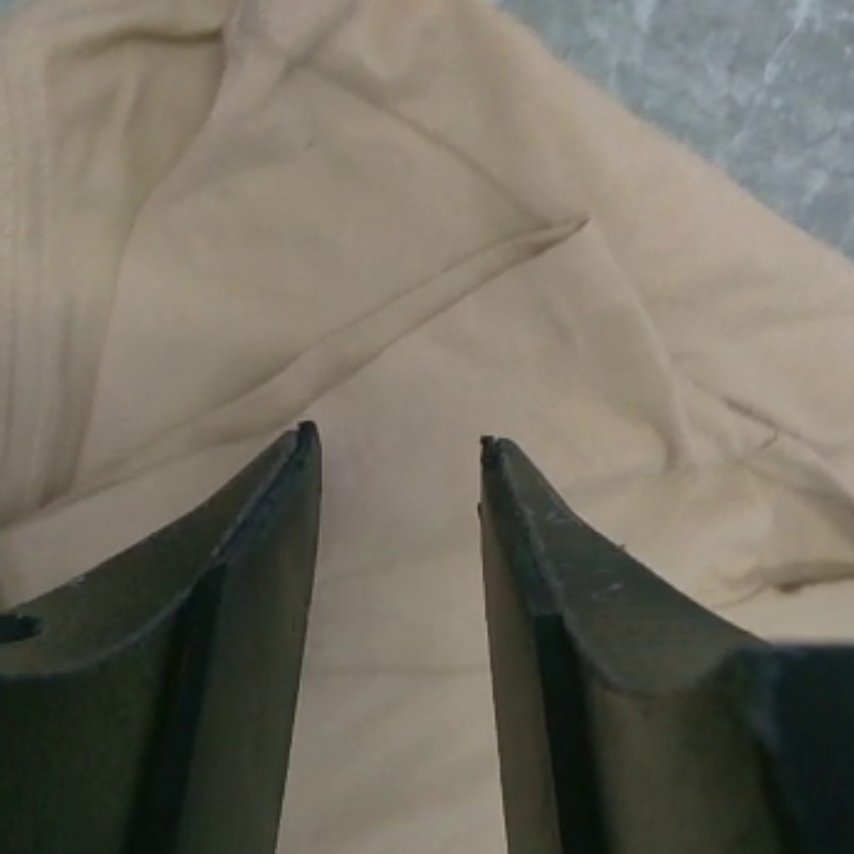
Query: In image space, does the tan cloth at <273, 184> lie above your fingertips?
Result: Yes.
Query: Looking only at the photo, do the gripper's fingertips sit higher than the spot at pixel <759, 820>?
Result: Yes.
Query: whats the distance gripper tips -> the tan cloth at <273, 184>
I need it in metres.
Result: 0.113m in a straight line.
